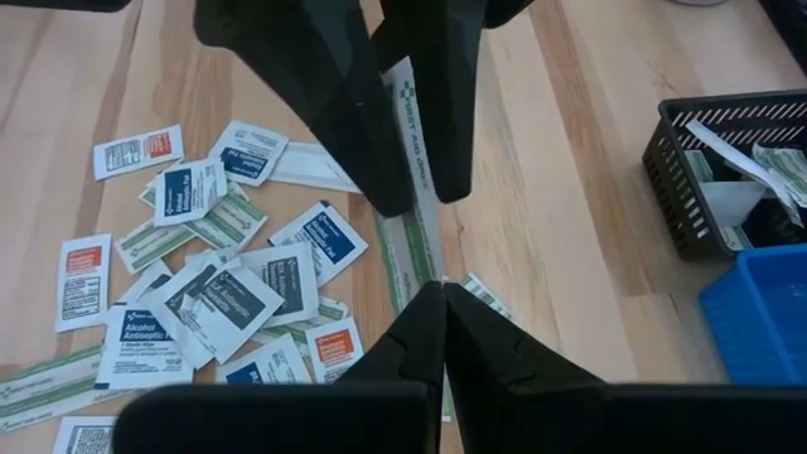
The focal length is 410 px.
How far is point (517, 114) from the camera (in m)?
0.332
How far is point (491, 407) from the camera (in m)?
0.065
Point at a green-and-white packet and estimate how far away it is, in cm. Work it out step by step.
Position in the image: (46, 391)
Edge pixels: (47, 360), (64, 413)
Span in the image = sqrt((64 - 47)^2 + (413 - 360)^2) = 56 px
Real span ≈ 3.5 cm
Depth = focal length * real span / span in the image = 410 * 3.5 / 56 = 25.6 cm
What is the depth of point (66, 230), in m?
0.282
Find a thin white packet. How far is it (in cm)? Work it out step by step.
Position in the image: (82, 294)
Edge pixels: (80, 327), (84, 237)
Span in the image = sqrt((84 - 80)^2 + (327 - 237)^2) = 90 px
Real span ≈ 6.2 cm
Depth = focal length * real span / span in the image = 410 * 6.2 / 90 = 28.2 cm
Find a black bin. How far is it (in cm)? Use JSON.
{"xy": [760, 119], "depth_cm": 29.2}
